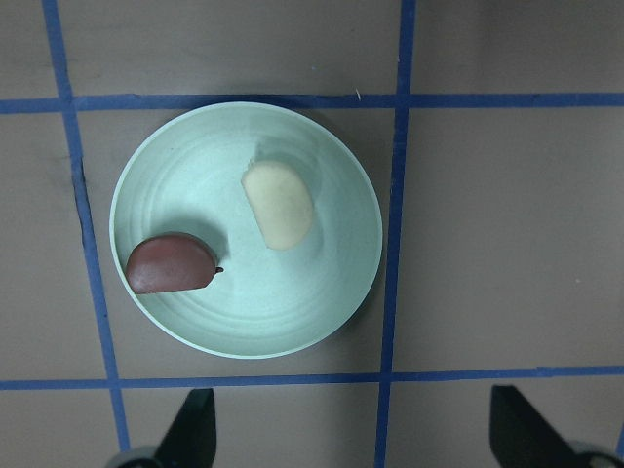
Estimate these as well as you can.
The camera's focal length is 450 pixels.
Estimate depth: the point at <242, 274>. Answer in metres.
It's roughly 0.37 metres from the lens.
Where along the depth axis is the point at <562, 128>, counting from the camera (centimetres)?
Close to 34 centimetres.
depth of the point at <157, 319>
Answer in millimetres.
Close to 352 millimetres.
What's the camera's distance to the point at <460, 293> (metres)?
Roughly 0.38 metres from the viewpoint.
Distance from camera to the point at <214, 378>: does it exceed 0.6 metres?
no
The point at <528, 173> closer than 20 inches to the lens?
yes
